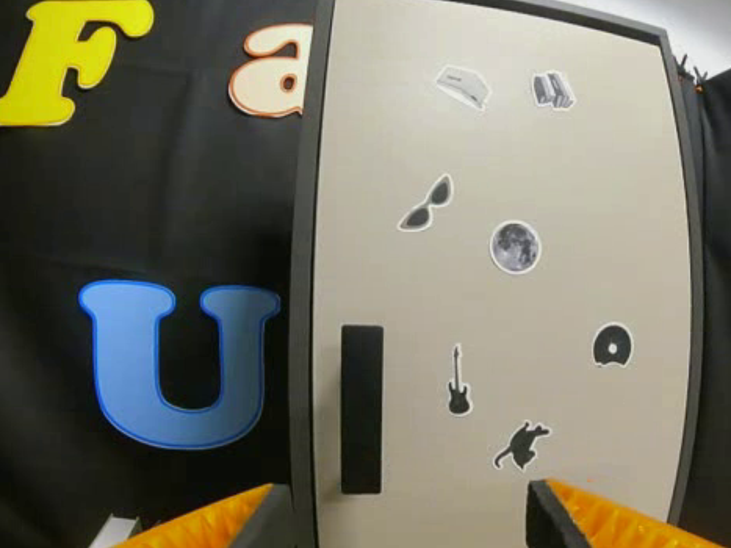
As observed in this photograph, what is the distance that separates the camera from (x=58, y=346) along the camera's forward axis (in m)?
0.69

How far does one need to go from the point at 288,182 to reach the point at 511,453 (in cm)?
62.2

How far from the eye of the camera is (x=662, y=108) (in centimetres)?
41.9

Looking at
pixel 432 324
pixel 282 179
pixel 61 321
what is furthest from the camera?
pixel 282 179

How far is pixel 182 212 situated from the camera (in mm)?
777

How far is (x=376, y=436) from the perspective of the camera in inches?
13.84

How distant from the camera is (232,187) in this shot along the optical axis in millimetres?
805

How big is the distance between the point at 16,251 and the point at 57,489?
45.6 centimetres

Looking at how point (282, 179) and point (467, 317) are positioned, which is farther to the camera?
point (282, 179)

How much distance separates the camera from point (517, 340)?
0.39m

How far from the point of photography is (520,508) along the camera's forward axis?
382mm

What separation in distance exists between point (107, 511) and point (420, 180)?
0.79 metres

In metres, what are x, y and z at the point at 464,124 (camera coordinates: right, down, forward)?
(0.082, -0.143, 0.398)

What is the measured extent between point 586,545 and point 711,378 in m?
1.10

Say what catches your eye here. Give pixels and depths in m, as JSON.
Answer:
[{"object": "dark upright handle", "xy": [360, 409], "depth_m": 0.350}, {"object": "cabinet door", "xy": [506, 151], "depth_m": 0.400}]

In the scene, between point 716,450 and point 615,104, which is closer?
point 615,104

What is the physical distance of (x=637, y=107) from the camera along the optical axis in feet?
1.37

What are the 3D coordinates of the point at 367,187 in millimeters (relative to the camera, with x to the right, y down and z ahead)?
(1, -77, 387)
